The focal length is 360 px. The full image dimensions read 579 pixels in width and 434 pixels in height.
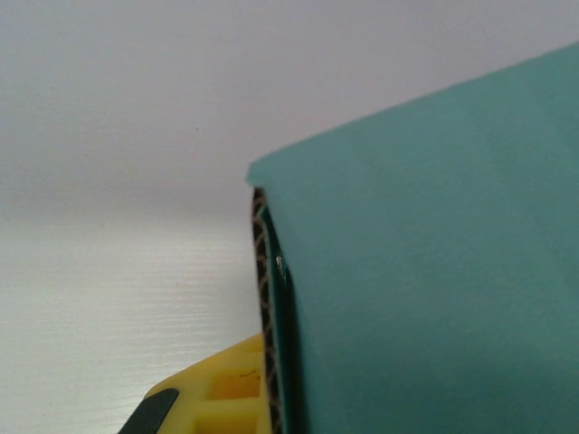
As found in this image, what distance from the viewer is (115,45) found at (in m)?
0.17

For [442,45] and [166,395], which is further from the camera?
[442,45]

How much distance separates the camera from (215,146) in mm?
189

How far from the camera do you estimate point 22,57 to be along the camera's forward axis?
0.16 meters

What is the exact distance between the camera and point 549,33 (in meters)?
0.27

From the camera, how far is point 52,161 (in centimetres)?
16.5

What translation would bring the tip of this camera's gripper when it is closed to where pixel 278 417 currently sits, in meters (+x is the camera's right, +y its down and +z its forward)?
(-0.003, -0.003, -0.038)

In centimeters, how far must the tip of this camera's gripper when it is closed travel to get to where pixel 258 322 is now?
10.4

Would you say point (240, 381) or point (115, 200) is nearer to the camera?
point (240, 381)

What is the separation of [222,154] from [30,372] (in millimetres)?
136

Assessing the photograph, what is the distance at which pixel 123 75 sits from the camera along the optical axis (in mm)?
176

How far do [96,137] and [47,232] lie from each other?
0.164ft

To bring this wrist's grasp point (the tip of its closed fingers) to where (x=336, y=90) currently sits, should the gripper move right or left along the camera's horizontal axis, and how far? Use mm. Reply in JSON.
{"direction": "right", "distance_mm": 29}

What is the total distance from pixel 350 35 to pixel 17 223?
0.21m

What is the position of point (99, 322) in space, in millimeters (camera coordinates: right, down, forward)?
(-89, 50, 168)

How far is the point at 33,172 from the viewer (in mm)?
162

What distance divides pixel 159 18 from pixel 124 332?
160 mm

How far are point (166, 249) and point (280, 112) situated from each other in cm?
9.7

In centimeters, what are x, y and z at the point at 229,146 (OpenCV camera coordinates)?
(-3.1, -3.8, 19.1)

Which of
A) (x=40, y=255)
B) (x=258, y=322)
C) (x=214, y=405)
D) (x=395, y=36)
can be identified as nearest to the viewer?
(x=214, y=405)

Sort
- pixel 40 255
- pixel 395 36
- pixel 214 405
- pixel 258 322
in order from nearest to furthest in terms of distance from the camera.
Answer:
pixel 214 405 < pixel 40 255 < pixel 258 322 < pixel 395 36

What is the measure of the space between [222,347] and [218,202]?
0.08 metres

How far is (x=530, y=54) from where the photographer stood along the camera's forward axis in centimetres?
26.7

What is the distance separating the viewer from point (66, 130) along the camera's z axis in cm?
16.7

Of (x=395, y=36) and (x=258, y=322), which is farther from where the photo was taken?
(x=395, y=36)

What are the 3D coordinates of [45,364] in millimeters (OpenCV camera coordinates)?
(-110, 68, 161)

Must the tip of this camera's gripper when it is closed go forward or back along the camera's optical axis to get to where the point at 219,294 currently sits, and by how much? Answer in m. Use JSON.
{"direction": "forward", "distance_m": 0.094}
